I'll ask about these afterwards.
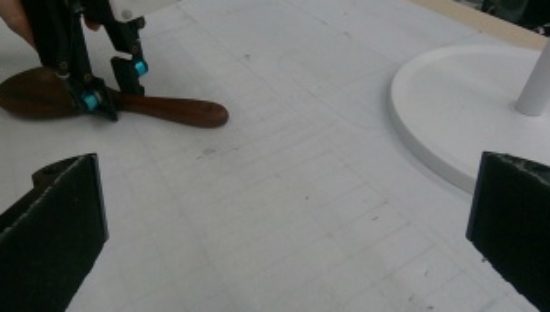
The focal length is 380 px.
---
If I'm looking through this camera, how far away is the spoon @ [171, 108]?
12.0 inches

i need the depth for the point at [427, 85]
13.2 inches

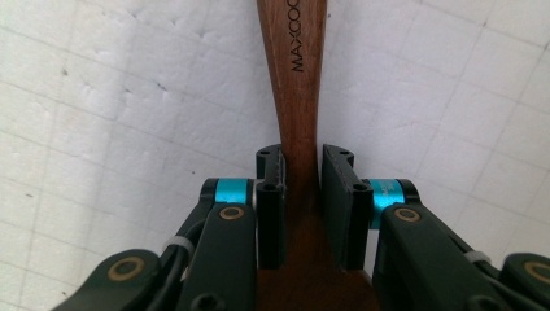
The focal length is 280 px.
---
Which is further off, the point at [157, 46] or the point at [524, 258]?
the point at [157, 46]

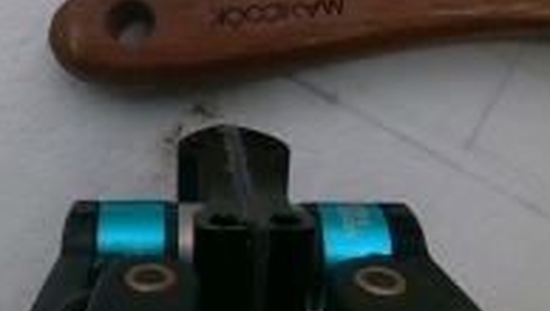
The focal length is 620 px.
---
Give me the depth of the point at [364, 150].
5.1 inches

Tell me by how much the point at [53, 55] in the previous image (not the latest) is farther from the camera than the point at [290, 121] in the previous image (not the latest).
0.8 inches

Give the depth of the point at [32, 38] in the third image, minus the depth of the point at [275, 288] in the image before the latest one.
1.1 inches

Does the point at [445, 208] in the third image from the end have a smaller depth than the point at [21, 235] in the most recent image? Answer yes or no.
no

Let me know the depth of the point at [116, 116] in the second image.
4.3 inches

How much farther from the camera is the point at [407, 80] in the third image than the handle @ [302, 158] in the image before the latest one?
1.7 inches

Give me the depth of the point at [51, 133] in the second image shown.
4.4 inches

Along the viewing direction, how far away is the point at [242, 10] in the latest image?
4.8 inches

